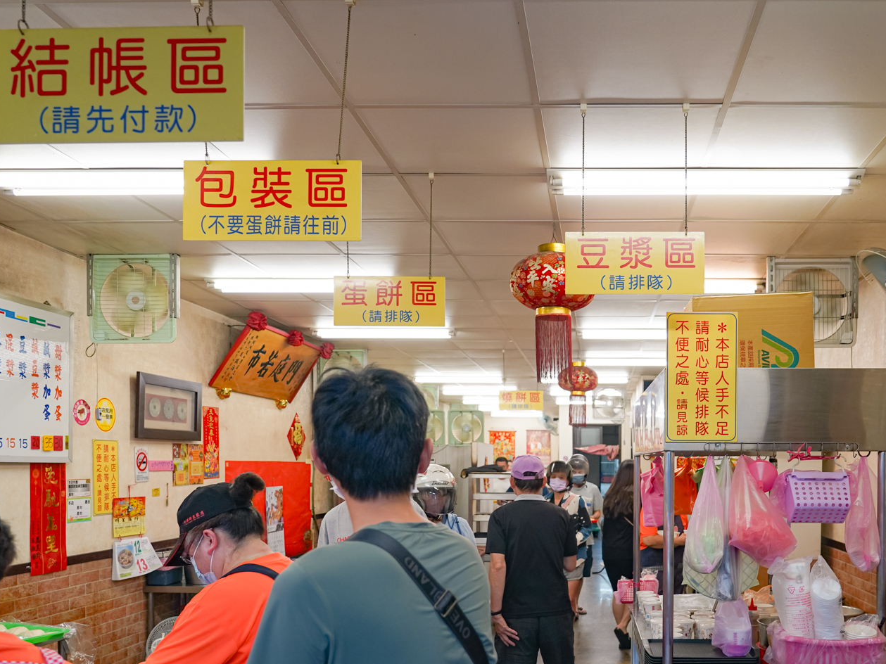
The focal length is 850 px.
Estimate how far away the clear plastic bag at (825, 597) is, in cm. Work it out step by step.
Opposite edges: (821, 556), (828, 639)
Physical size ≈ 35.0 cm
Apparent size = √((828 - 821)² + (639 - 556)²) = 83 px
Depth = focal length · physical size / apparent size = 850 · 35.0 / 83 = 358.4 cm
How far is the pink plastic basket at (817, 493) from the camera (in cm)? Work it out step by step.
Opposite edges: (785, 496), (850, 496)
Physical size ≈ 28.1 cm
Apparent size = 850 - 785 = 65 px
Depth = focal length · physical size / apparent size = 850 · 28.1 / 65 = 367.5 cm
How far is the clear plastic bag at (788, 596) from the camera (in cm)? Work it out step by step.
Opposite edges: (794, 559), (796, 635)
Physical size ≈ 32.3 cm
Apparent size = √((796 - 794)² + (635 - 559)²) = 76 px
Depth = focal length · physical size / apparent size = 850 · 32.3 / 76 = 361.2 cm
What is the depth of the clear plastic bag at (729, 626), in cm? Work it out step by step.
Opposite edges: (740, 597), (740, 656)
Physical size ≈ 26.1 cm
Apparent size = 656 - 597 = 59 px
Depth = focal length · physical size / apparent size = 850 · 26.1 / 59 = 376.0 cm
